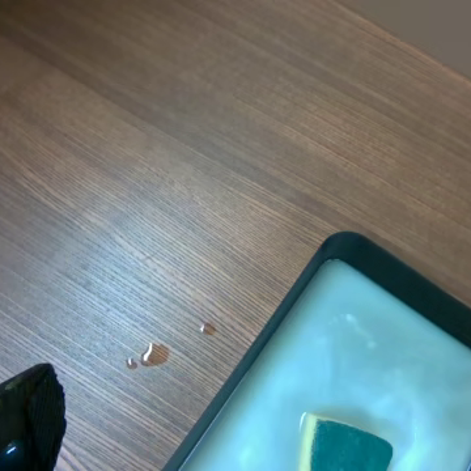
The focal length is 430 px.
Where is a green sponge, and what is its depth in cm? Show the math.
Pixel: (340, 446)
Endpoints: (302, 441), (391, 451)
Apparent size = sqrt((391 - 302)^2 + (451 - 441)^2) = 90 px
Physical size ≈ 5.7 cm
Distance = focal length * physical size / apparent size = 430 * 5.7 / 90 = 27.2 cm
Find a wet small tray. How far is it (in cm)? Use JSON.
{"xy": [372, 353], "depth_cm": 32.5}
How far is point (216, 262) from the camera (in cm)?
34.1
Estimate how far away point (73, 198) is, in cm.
34.5
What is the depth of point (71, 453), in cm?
27.2
